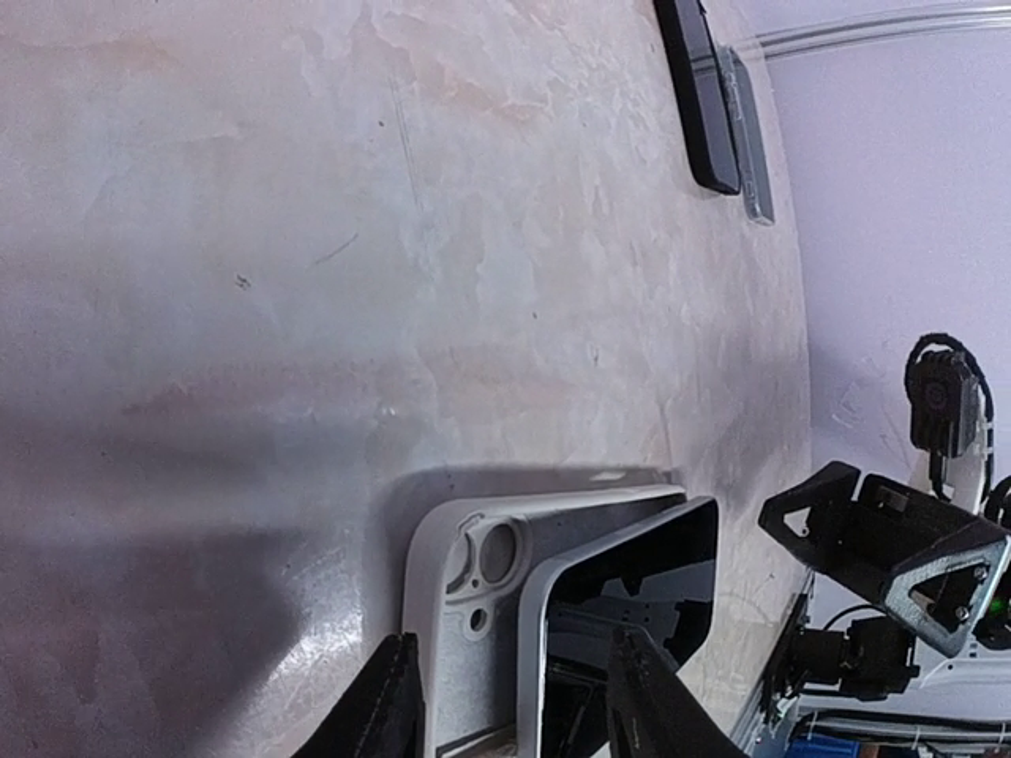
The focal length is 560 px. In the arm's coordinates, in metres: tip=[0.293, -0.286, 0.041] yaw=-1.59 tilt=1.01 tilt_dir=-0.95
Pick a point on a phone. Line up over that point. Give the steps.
Phone: at (686, 35)
Where the gripper would land: (389, 615)
Error right in the picture ≈ 0.196 m
Error up in the picture ≈ 0.265 m
Picture right, in the arm's axes = (cos(yaw), sin(yaw)) = (cos(-1.59), sin(-1.59)) = (-0.019, -1.000)
Picture up, in the arm's axes = (-sin(yaw), cos(yaw)) = (1.000, -0.019)
Move = error right × picture right + error up × picture up = 0.196 × (-0.019, -1.000) + 0.265 × (1.000, -0.019) = (0.261, -0.201) m
Goal = tip + move = (0.293, -0.286) + (0.261, -0.201) = (0.554, -0.487) m
Length of the move = √(0.261² + (-0.201)²) = 0.329 m
Lined up to begin with (within 0.02 m)? 0.329 ≥ 0.02, so no
